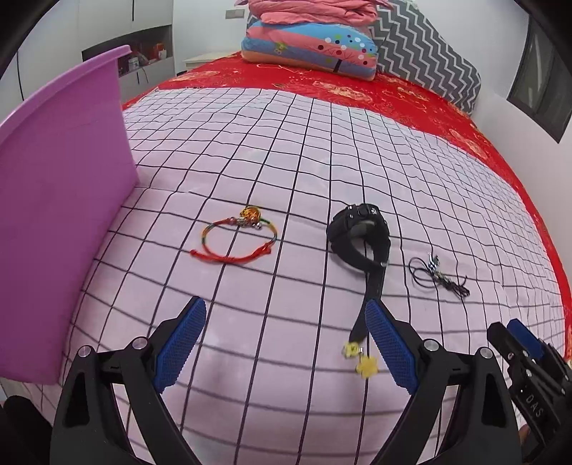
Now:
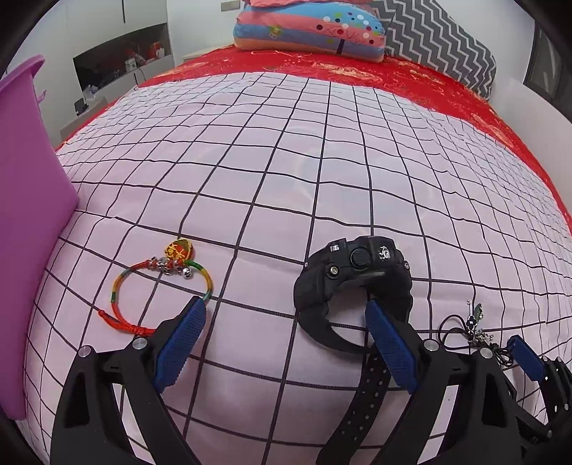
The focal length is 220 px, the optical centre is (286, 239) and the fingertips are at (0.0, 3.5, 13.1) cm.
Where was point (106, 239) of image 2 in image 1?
[184, 205]
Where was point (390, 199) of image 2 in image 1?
[375, 192]
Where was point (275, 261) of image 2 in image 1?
[311, 221]
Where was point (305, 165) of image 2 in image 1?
[321, 168]
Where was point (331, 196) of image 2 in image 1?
[339, 188]
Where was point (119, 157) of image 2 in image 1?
[175, 149]
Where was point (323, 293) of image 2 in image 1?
[347, 226]
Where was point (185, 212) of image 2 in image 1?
[249, 192]
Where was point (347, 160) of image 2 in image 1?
[347, 167]
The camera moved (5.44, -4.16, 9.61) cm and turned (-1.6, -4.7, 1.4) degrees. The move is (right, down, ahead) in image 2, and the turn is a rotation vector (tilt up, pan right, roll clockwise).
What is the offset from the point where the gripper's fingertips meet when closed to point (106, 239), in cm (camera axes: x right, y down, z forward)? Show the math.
Same point in image 1: (184, 205)
Lens distortion: too large to triangulate
Depth by eye ~ 13.9 cm
Right of the camera ~ -15.2 cm
Down from the camera ~ 0.0 cm
From the fingertips = (right, down, depth) - fingertips = (-15.2, 0.0, 13.9) - (0.0, 3.5, 13.1) = (-15.2, -3.5, 0.8) cm
Between the fingers? no
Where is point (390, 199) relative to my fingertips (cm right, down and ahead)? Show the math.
Same point in image 1: (375, 192)
Lens distortion: too large to triangulate
Depth by eye ~ 17.6 cm
Right of the camera ~ 9.2 cm
Down from the camera ~ -3.5 cm
From the fingertips = (right, down, depth) - fingertips = (9.2, -3.5, 17.6) - (0.0, 3.5, 13.1) = (9.2, -7.0, 4.5) cm
Between the fingers? no
